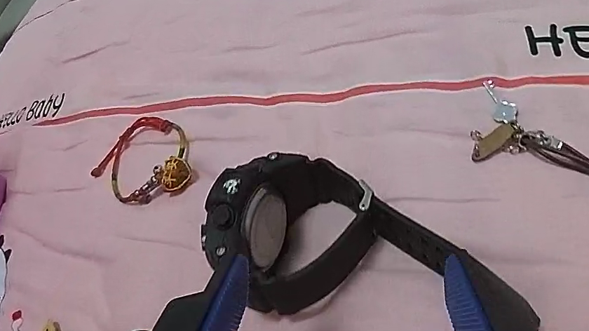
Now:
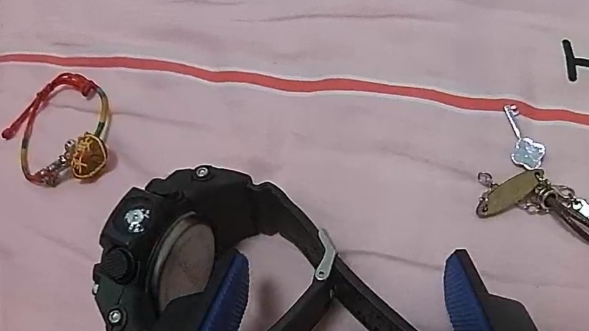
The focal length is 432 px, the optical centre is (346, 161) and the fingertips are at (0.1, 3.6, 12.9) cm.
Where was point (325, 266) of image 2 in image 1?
[365, 201]
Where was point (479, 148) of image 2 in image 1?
[468, 115]
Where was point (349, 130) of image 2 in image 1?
[372, 120]
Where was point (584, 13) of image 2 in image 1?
[543, 2]
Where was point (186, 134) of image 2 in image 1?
[253, 145]
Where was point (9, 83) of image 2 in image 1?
[87, 135]
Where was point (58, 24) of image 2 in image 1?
[124, 82]
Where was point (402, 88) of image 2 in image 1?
[407, 84]
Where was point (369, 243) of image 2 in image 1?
[397, 192]
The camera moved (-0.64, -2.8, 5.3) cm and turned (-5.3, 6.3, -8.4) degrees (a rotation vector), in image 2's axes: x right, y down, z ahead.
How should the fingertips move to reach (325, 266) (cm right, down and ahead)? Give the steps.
Same point in image 1: (365, 201)
Lens distortion: small
With the camera's turn undone = (365, 201) rotated by (5.3, -6.3, 8.4) degrees = (314, 160)
Shift in y = 160 - 266 = -106 px
Pixels from centre = 160 - 161 = -1 px
Depth = (focal length * move down - pixels from centre * move ahead) / shift = (432 * (-2.8) - (-1) * 5.3) / (-106) = (-1209.6 - (-5.3)) / (-106) = -1204.3 / (-106) = 11.4 cm
Right of the camera = (x - centre x) * depth / focal length = (325 - 346) * 11.4 / 432 = -0.6 cm
Down from the camera = (y - centre y) * depth / focal length = (266 - 161) * 11.4 / 432 = 2.8 cm
Offset = (right, down, depth) - fingertips = (-0.6, 2.8, 11.4) - (0.1, 3.6, 12.9) = (-0.7, -0.8, -1.5) cm
Between the fingers? maybe
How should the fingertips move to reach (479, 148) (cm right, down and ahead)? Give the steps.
Same point in image 1: (468, 115)
Lens distortion: small
With the camera's turn undone = (468, 115) rotated by (5.3, -6.3, 8.4) degrees = (428, 91)
Shift in y = 91 - 148 = -57 px
Pixels from centre = 91 - 161 = -70 px
Depth = (focal length * move down - pixels from centre * move ahead) / shift = (432 * (-2.8) - (-70) * 5.3) / (-57) = (-1209.6 - (-371)) / (-57) = -838.6 / (-57) = 14.7 cm
Right of the camera ~ 4.7 cm
Down from the camera ~ -0.5 cm
Offset = (right, down, depth) - fingertips = (4.7, -0.5, 14.7) - (0.1, 3.6, 12.9) = (4.6, -4.1, 1.8) cm
Between the fingers? no
